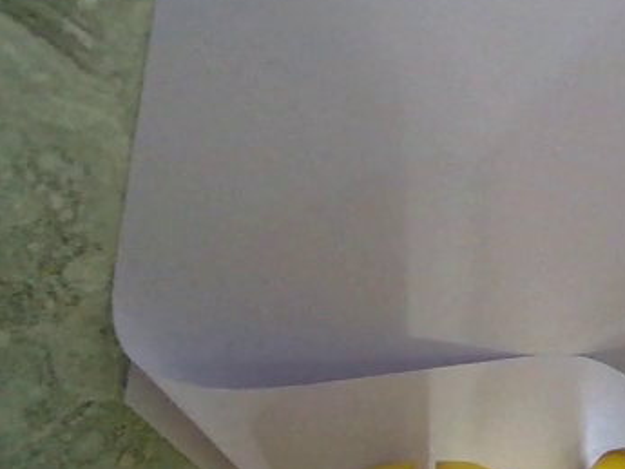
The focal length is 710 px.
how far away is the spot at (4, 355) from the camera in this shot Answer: 2.7 in
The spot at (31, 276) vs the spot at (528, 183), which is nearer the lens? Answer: the spot at (31, 276)
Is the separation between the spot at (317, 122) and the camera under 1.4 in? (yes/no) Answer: no
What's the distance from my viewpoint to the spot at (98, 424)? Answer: 2.9 in
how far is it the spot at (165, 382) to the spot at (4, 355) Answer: 0.6 in
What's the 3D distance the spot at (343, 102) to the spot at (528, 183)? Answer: 1.2 in
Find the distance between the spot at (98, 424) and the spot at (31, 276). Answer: 0.7 in
